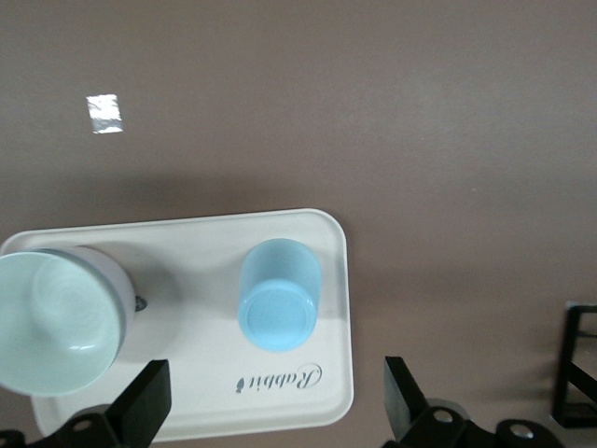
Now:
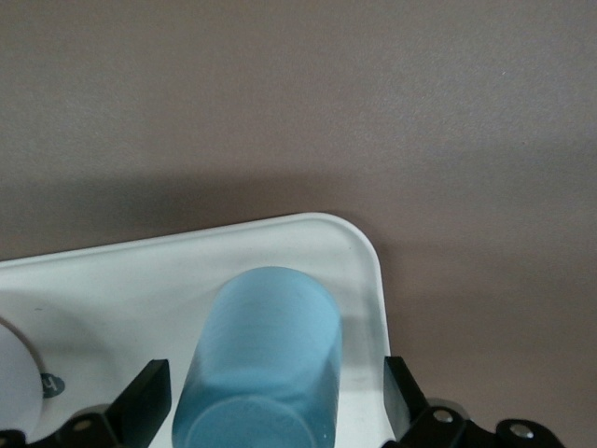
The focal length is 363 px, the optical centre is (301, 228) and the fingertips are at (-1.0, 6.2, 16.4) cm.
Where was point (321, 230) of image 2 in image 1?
[314, 219]
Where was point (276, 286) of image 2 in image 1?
[286, 247]
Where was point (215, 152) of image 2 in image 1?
[254, 167]
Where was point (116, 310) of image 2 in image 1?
[185, 259]
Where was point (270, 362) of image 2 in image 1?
[288, 277]
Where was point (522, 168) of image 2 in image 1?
[431, 192]
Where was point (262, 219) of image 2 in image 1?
[279, 210]
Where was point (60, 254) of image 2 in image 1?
[154, 222]
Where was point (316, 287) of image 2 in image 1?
[308, 252]
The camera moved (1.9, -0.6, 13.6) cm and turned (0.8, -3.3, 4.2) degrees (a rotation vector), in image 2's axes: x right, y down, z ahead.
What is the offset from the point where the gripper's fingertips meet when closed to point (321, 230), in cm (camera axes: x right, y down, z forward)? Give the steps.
In image 1: (314, 219)
Lens distortion: small, but the shift is too small to rely on once the turn is undone
Estimated depth ≈ 19.2 cm
Right of the camera = (x - centre x) × depth / focal length = (321 - 301) × 19.2 / 363 = 1.1 cm
Down from the camera = (y - centre y) × depth / focal length = (230 - 228) × 19.2 / 363 = 0.1 cm
From the fingertips = (right, down, depth) - fingertips = (1.1, 0.1, 19.2) - (-1.0, 6.2, 16.4) = (2.1, -6.1, 2.8) cm
Between the fingers? no
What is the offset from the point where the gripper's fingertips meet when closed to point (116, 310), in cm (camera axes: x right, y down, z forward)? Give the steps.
In image 1: (185, 259)
Lens distortion: small
Without the rotation = (185, 259) rotated by (-0.8, 3.3, -4.2) degrees = (210, 271)
Disparity in x = 210 - 116 = 94 px
Pixels from centre = 210 - 301 = -91 px
Depth = (focal length × move right - pixels from centre × move ahead) / disparity = (363 × 1.9 - (-91) × 13.6) / 94 = (689.7 - (-1237.6)) / 94 = 1927.3 / 94 = 20.5 cm
Right of the camera ≈ -10.6 cm
Down from the camera ≈ 4.7 cm
From the fingertips = (right, down, depth) - fingertips = (-10.6, 4.7, 20.5) - (-1.0, 6.2, 16.4) = (-9.6, -1.5, 4.1) cm
Between the fingers? no
